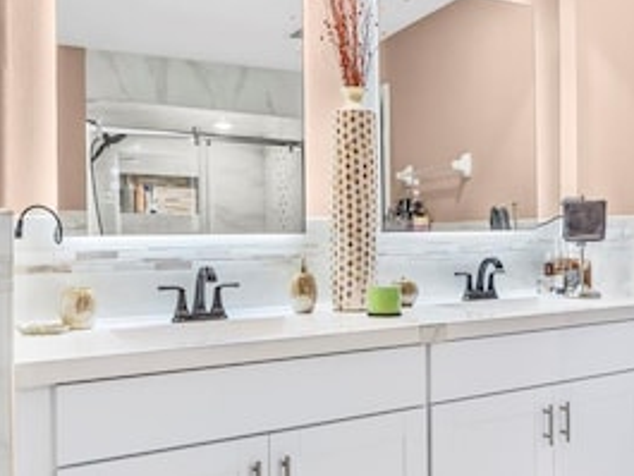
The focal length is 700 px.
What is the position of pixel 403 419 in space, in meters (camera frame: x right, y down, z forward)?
(0.23, 0.47, 1.80)

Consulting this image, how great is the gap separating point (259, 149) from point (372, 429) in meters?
0.99

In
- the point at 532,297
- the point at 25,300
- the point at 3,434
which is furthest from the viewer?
the point at 532,297

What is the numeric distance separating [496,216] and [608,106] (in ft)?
2.01

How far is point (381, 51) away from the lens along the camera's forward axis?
8.23ft

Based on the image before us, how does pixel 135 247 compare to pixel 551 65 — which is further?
pixel 551 65

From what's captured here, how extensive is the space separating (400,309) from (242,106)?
32.2 inches

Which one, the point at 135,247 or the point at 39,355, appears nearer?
the point at 39,355

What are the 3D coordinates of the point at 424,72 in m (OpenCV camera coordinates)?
(0.41, -0.62, 2.57)

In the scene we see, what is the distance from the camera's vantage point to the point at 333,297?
88.6 inches

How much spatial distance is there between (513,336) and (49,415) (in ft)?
3.81

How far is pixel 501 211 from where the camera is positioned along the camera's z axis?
268 centimetres

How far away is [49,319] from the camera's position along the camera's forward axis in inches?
81.0

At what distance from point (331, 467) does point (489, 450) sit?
49 centimetres

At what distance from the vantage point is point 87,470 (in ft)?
4.98

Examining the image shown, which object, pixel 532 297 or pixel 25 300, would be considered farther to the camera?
pixel 532 297

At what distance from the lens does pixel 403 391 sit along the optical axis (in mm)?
1801

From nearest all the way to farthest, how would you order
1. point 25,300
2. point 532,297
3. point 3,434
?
1. point 3,434
2. point 25,300
3. point 532,297

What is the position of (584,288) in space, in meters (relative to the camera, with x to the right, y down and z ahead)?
(1.00, 0.19, 2.45)

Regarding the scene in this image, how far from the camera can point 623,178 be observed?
98.0 inches

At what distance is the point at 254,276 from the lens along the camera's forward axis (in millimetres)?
2277

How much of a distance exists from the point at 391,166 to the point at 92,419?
4.61ft

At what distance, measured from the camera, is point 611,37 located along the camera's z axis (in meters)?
2.53
